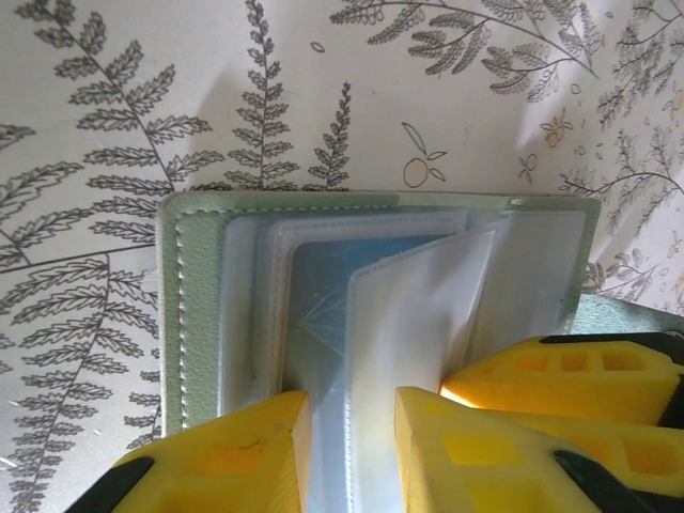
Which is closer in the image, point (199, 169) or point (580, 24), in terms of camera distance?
point (199, 169)

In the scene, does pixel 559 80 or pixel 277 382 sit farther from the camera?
pixel 559 80

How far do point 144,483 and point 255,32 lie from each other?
7.9cm

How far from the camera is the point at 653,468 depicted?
0.291ft

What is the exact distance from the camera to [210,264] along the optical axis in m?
0.085

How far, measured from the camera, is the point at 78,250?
0.238 feet

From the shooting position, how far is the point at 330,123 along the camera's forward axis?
3.68 inches

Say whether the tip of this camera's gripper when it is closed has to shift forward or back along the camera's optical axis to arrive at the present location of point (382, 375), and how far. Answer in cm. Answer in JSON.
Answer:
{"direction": "forward", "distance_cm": 2.5}

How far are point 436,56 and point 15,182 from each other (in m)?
0.094

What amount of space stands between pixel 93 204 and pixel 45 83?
0.020m

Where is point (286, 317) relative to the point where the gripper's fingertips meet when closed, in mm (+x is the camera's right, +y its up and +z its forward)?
(-16, 20, 4)

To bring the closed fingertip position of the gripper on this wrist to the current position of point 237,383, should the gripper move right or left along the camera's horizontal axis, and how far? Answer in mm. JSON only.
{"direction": "left", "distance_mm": 27}

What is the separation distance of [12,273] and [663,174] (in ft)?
0.826

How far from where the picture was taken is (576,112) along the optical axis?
0.479ft

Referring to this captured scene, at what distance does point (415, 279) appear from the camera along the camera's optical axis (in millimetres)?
116

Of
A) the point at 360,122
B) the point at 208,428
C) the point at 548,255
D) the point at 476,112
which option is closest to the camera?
the point at 208,428

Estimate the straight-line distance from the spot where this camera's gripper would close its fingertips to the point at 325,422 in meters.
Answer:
0.024

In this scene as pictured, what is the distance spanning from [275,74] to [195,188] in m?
0.028

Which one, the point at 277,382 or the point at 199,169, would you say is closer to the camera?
the point at 199,169

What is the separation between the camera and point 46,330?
0.073 m

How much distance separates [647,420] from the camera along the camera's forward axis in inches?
4.34

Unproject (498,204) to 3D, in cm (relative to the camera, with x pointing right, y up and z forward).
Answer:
(4.8, 1.7, 13.1)

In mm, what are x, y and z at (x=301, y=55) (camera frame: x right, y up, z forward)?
(-9, 42, 85)

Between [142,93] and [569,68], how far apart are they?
13.2 centimetres

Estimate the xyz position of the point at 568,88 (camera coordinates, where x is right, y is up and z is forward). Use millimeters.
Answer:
(75, 57, 139)

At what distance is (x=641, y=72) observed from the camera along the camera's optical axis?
163 millimetres

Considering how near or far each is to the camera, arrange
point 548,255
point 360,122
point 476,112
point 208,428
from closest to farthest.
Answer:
point 208,428, point 360,122, point 476,112, point 548,255
